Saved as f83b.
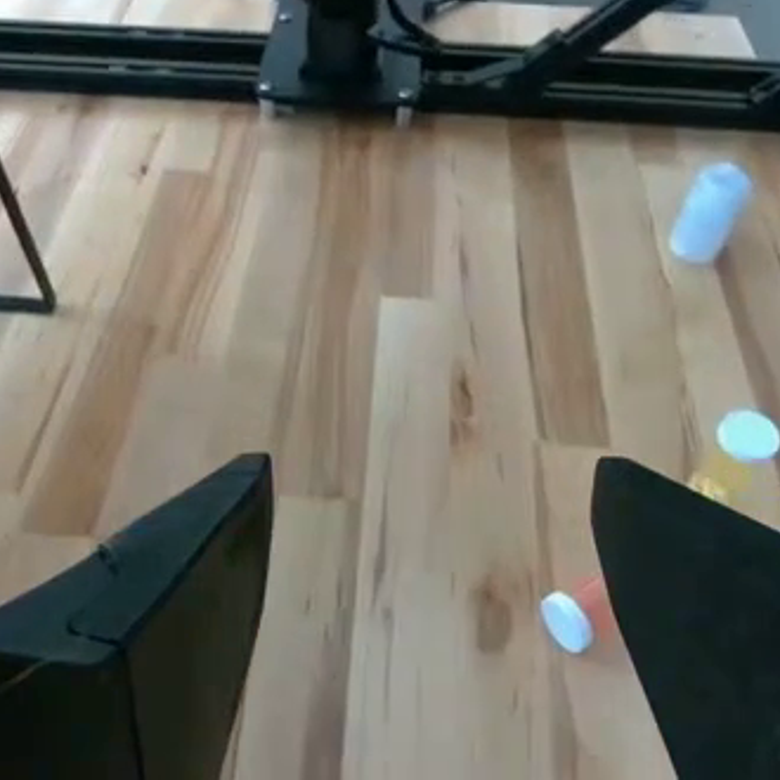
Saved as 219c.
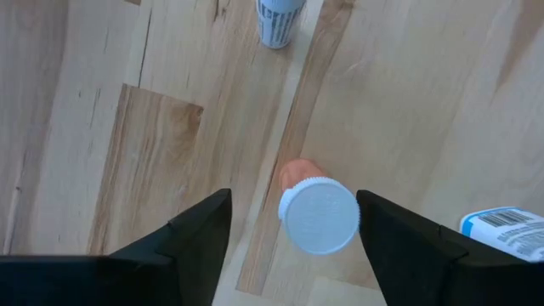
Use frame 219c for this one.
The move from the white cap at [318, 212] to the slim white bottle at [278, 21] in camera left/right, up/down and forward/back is 13 millimetres to the left, 68 millimetres up and 12 millimetres forward.
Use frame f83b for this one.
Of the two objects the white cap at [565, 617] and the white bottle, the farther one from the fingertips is the white bottle.
